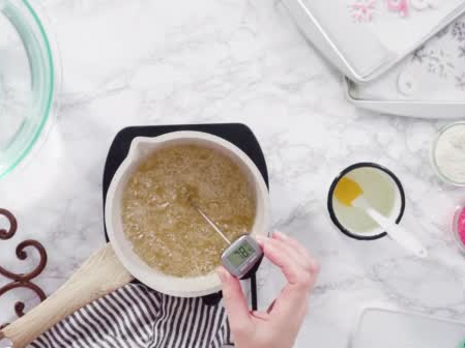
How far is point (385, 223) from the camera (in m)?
0.890
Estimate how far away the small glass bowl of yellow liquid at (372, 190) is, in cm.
91.3
